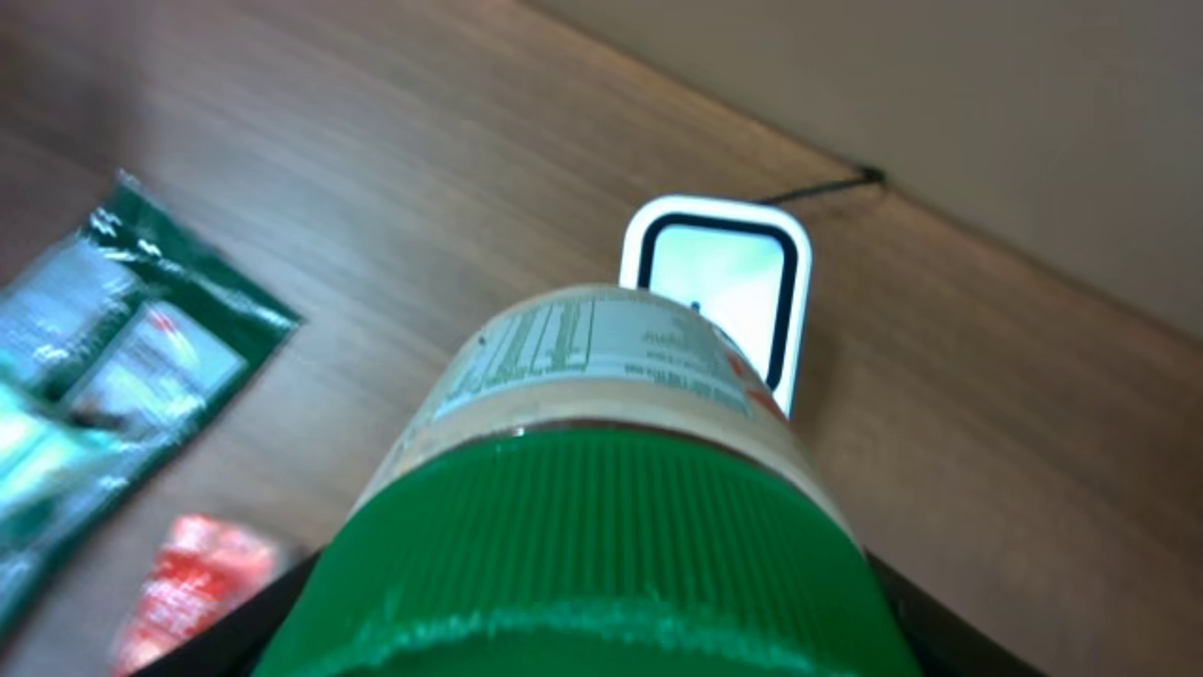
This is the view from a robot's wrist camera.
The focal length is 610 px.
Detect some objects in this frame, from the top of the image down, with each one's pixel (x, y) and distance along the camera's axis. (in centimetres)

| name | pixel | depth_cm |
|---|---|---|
| white digital thermometer | [745, 267] | 28.4 |
| green plastic packet | [132, 333] | 33.6 |
| red plastic packet | [207, 566] | 28.3 |

